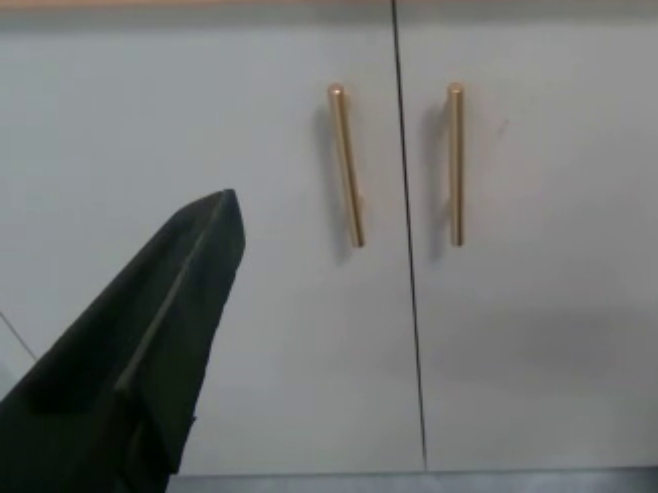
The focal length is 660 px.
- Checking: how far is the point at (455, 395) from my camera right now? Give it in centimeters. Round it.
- 76 centimeters
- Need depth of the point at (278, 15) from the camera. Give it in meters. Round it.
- 0.43 meters
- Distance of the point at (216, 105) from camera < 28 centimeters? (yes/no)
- No
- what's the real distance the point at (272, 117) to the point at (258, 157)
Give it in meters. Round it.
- 0.04 meters
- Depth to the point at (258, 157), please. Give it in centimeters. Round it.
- 53 centimeters
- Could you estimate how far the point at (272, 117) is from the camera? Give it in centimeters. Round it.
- 50 centimeters
